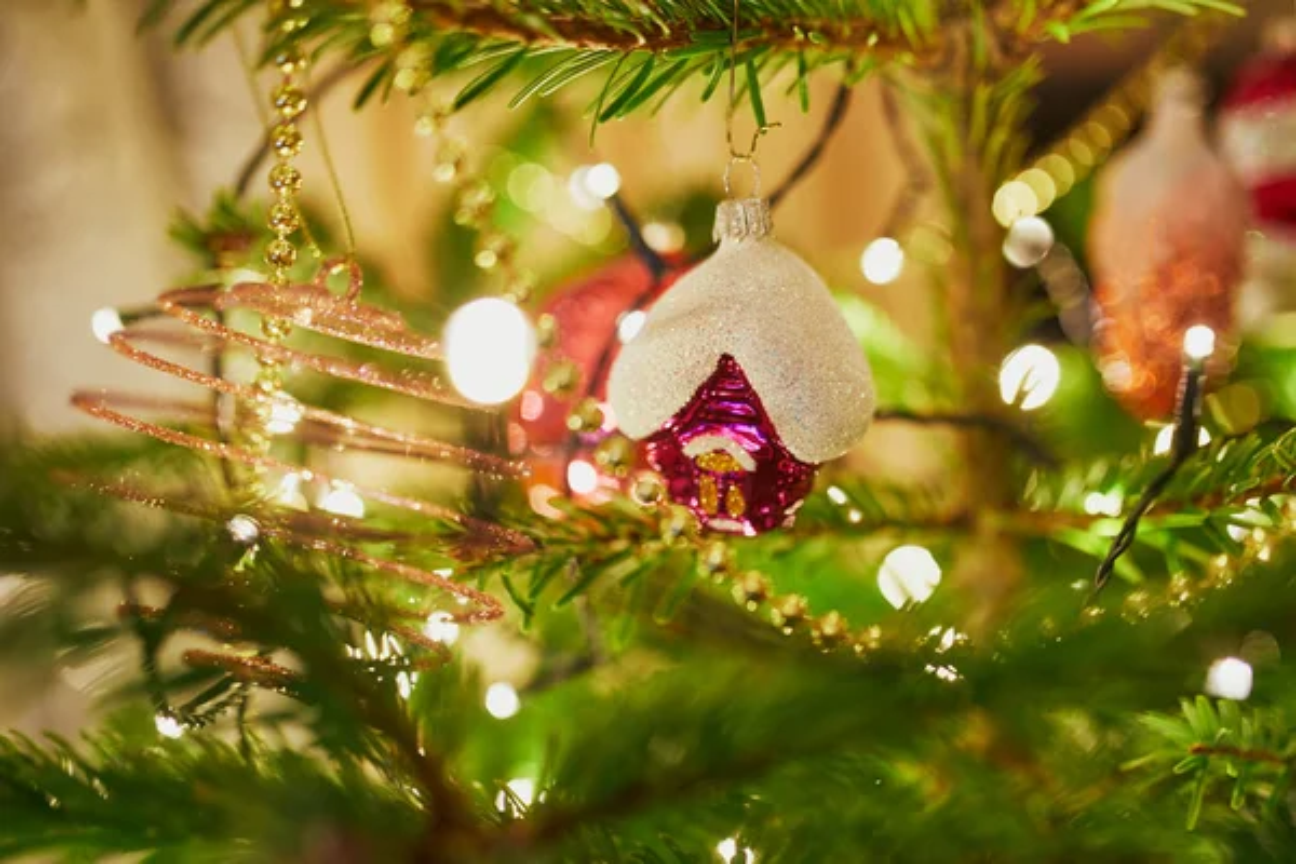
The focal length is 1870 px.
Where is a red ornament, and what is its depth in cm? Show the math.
Position in the image: (1163, 253)
Endpoints: (1145, 417), (1184, 72)
Size in the image = sqrt((1184 - 1145)^2 + (417 - 72)^2) = 347 px
Physical size ≈ 10.5 cm
Depth = focal length * physical size / size in the image = 1870 * 10.5 / 347 = 56.6 cm
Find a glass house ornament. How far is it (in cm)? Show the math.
Position in the image: (741, 381)
Endpoints: (733, 532), (754, 199)
Size in the image = sqrt((754 - 733)^2 + (532 - 199)^2) = 334 px
Physical size ≈ 7.6 cm
Depth = focal length * physical size / size in the image = 1870 * 7.6 / 334 = 42.6 cm
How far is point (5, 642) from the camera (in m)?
0.326
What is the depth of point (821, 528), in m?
0.499
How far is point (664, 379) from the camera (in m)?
0.427
